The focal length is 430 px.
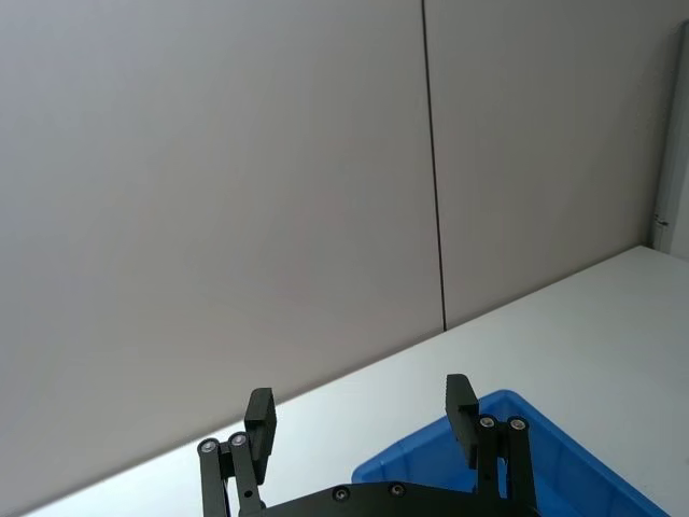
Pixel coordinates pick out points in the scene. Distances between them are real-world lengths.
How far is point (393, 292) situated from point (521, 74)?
0.317 metres

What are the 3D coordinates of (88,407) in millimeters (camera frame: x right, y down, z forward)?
(-261, 158, 426)

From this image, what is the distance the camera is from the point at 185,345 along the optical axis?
1.481 feet

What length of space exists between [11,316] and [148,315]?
0.363ft

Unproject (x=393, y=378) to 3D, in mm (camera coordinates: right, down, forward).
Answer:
(60, 160, 536)

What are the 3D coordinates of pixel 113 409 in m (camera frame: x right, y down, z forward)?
(-0.243, 0.164, 0.438)

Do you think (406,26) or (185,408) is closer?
(406,26)

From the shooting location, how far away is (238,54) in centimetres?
38.7

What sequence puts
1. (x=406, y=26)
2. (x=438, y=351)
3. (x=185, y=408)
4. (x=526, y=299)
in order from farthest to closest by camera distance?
(x=526, y=299) > (x=438, y=351) > (x=185, y=408) > (x=406, y=26)

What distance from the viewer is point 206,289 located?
0.443 meters

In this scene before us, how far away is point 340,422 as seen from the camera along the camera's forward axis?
484mm

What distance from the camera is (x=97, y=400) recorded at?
42.8 cm

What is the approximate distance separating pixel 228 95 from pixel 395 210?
229mm

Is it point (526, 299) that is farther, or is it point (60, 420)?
point (526, 299)

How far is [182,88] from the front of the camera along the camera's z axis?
375mm

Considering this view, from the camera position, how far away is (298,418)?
0.497m

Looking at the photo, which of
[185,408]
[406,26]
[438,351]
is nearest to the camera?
[406,26]

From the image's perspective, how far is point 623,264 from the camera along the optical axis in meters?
0.701

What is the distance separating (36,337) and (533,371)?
53.5 centimetres

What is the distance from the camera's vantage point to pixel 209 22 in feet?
1.209

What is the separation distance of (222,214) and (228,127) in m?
0.085

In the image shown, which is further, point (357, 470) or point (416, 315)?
point (416, 315)

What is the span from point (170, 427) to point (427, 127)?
1.481ft
